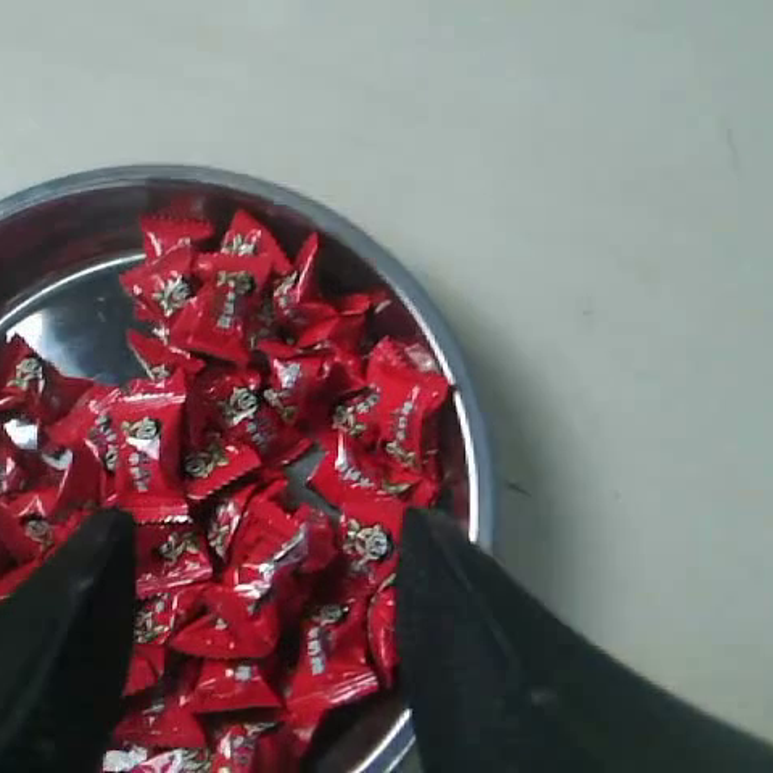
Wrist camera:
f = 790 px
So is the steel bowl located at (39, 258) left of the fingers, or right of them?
Hmm, left.

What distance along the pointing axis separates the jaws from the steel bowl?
The steel bowl: 7.9 inches.

